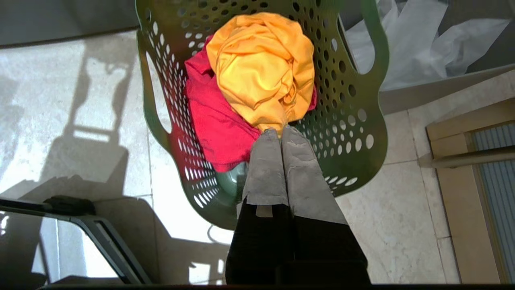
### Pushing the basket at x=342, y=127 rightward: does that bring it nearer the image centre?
no

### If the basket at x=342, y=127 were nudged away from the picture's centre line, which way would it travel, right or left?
right

